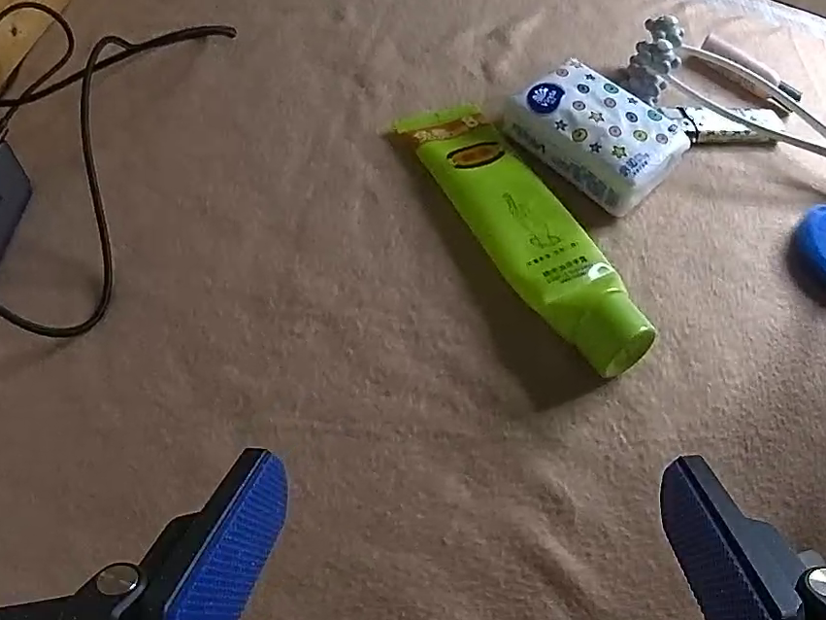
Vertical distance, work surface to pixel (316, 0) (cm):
0.0
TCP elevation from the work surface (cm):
7.9
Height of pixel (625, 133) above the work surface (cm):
2.9
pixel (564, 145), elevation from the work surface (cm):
2.0
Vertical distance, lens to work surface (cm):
20.8
